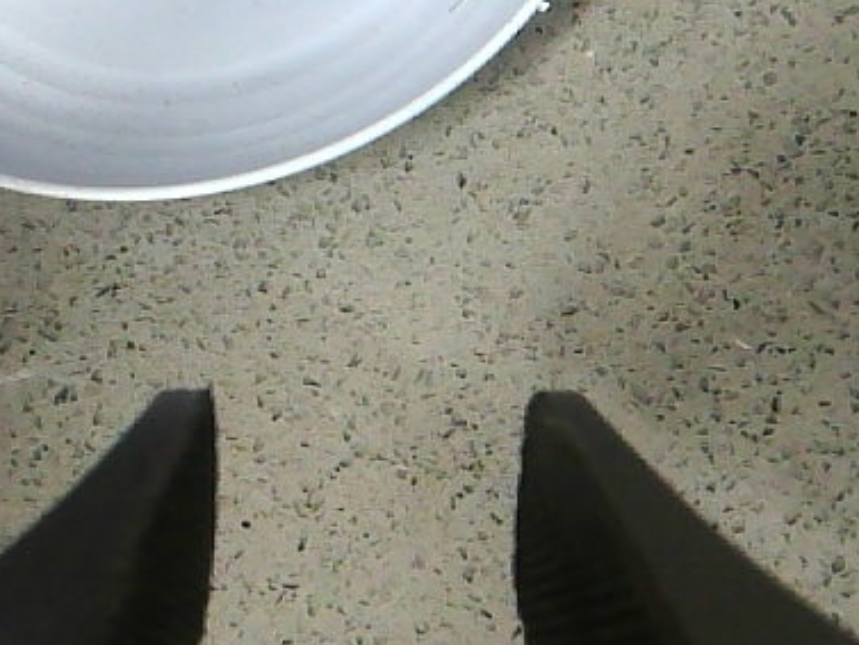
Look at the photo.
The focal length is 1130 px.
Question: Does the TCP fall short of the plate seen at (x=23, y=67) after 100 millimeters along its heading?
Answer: yes

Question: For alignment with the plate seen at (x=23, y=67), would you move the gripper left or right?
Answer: left

